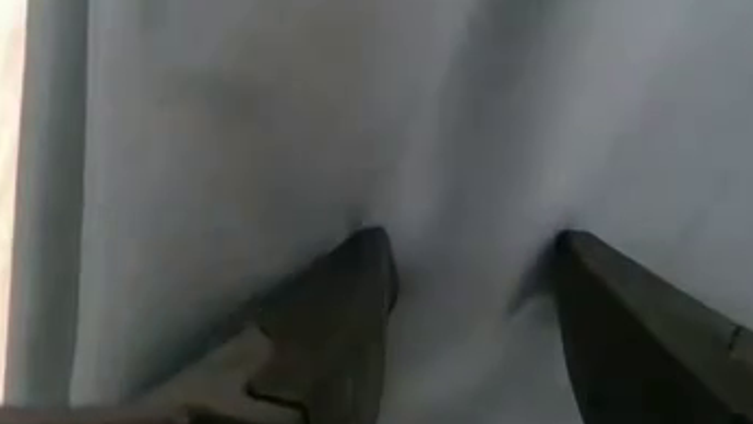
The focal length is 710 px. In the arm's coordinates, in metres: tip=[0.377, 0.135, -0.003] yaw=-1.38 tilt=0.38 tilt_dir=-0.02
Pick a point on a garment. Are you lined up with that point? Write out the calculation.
Garment: at (452, 263)
Where the gripper would land: (467, 265)
Error right in the image ~ -0.003 m
Error up in the image ~ 0.001 m
Image right, in the arm's axes = (cos(yaw), sin(yaw)) = (cos(-1.38), sin(-1.38)) = (0.190, -0.982)
Image up, in the arm's axes = (-sin(yaw), cos(yaw)) = (0.982, 0.190)
Move = error right * image right + error up * image up = -0.003 * (0.190, -0.982) + 0.001 * (0.982, 0.190) = (0.000, 0.003) m
New position = tip + move = (0.377, 0.135) + (0.000, 0.003) = (0.377, 0.138) m
Length of the move = sqrt(0.000**2 + 0.003**2) = 0.003 m
Lined up (within 0.02 m)? 0.003 < 0.02, so yes
